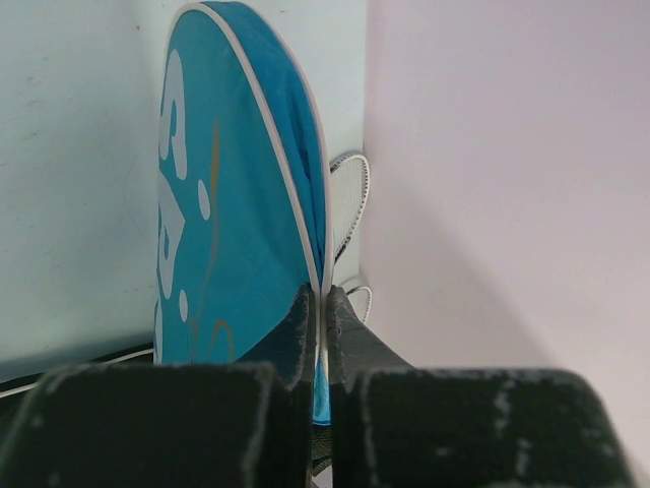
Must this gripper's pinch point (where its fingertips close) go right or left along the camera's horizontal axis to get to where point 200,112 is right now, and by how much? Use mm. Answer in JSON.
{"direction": "left", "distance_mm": 62}

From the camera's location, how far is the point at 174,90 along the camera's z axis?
8.72 inches

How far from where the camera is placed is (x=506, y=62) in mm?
475

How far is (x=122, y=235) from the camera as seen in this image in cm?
33.0

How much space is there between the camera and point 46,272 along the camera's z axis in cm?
28.8

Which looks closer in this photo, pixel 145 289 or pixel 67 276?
pixel 67 276

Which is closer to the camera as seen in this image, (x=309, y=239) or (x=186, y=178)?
(x=309, y=239)

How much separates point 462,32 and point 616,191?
0.907 ft

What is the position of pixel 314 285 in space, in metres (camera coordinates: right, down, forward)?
(-0.005, 0.013, 0.137)

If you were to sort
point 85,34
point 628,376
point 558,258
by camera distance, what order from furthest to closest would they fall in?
point 628,376 > point 558,258 > point 85,34

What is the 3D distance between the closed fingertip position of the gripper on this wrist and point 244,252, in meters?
0.049

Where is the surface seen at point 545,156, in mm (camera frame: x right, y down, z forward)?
(284, -119, 513)

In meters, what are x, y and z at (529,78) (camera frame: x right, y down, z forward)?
(0.241, -0.202, 0.472)

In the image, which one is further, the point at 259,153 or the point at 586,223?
the point at 586,223

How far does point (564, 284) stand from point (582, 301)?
0.130 ft

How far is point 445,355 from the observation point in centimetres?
88.3

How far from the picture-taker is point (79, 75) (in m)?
0.259

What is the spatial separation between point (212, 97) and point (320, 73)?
33.1 cm

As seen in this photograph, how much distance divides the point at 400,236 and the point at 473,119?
26.4 centimetres

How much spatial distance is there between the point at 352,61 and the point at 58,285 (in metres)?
0.434

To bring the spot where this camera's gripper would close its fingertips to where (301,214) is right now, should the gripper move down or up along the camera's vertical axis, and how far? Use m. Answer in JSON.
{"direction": "up", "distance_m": 0.030}

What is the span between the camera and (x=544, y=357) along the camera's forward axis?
721 millimetres

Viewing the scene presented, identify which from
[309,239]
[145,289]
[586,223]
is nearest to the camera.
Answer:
[309,239]

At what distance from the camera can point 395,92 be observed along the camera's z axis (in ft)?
1.891

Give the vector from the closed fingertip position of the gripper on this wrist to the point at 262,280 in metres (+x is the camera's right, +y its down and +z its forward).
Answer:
(-0.026, -0.004, 0.019)

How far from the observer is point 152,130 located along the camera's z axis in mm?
318

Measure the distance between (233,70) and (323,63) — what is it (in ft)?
1.134
